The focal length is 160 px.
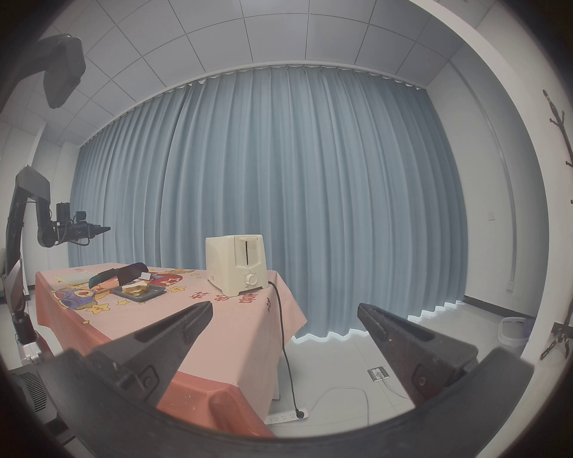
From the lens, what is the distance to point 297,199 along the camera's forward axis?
3.910 ft

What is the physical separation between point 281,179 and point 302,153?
28.8 cm

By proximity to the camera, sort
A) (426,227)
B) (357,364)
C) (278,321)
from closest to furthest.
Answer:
(278,321) < (357,364) < (426,227)

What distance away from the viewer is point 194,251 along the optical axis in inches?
49.16

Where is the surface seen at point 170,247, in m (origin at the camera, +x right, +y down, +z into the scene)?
(-1.058, 0.170, 1.207)

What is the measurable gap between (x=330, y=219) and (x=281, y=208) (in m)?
0.387

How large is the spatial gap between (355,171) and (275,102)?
1022 millimetres

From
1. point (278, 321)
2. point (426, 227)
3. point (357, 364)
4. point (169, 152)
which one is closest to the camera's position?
point (278, 321)

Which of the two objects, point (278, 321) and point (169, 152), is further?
point (169, 152)

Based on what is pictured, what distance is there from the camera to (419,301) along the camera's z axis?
1.071 metres

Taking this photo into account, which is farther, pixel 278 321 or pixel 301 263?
pixel 301 263

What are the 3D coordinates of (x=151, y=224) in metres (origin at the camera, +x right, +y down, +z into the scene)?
(-1.315, -0.050, 1.210)

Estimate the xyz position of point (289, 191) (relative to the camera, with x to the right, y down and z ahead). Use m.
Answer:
(0.021, -0.293, 1.207)

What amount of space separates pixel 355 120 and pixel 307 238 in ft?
3.867

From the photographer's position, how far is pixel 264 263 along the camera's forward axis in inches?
17.66

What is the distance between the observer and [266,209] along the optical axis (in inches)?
46.72

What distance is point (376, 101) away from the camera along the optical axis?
3.958 ft

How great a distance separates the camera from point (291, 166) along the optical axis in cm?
121.3

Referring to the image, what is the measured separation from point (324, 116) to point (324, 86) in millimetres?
421

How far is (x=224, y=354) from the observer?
16.4cm

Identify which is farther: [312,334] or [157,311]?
[312,334]

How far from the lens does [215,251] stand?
41.8 centimetres

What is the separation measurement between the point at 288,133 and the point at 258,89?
0.710m
